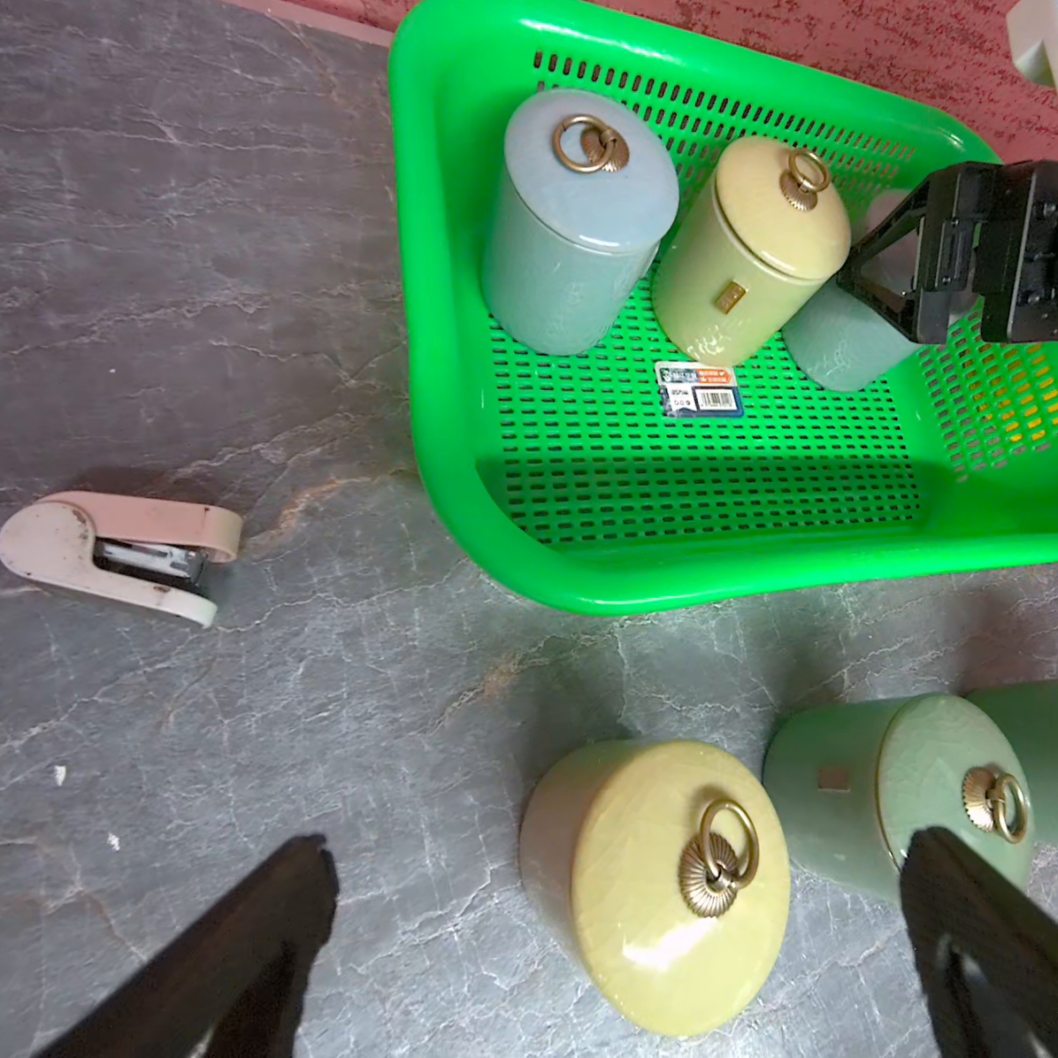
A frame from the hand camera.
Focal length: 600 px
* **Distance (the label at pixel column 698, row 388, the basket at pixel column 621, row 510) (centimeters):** 9.3
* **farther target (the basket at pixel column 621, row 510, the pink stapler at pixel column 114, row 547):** basket
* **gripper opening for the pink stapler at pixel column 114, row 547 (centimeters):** 3.5
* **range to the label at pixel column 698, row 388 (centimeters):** 35.7
